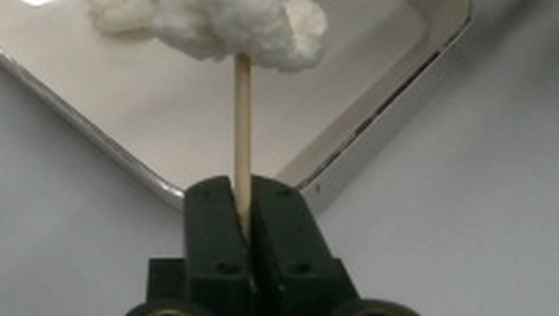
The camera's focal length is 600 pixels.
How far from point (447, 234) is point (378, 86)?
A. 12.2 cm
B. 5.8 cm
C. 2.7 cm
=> B
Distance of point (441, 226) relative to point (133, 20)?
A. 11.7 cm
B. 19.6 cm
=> A
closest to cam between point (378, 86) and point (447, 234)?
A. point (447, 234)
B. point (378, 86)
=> A
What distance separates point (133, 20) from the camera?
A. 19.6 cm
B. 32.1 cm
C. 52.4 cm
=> A
